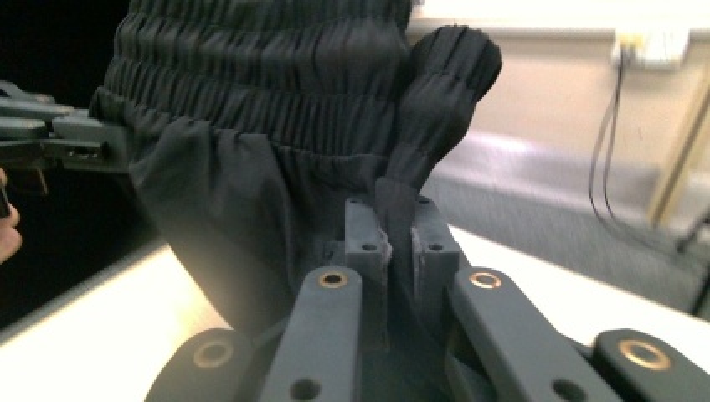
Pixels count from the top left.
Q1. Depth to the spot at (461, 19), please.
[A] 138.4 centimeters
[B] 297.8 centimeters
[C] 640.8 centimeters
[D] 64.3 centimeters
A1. [A]

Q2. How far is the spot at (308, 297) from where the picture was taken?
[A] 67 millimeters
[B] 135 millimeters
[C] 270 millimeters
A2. [A]

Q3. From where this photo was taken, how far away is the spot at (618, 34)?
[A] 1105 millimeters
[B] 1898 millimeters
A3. [A]

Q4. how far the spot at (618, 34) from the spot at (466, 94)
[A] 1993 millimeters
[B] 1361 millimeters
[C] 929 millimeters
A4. [B]

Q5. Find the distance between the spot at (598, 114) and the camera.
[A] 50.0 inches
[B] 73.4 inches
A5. [A]

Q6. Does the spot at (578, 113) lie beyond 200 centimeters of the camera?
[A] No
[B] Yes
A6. [A]

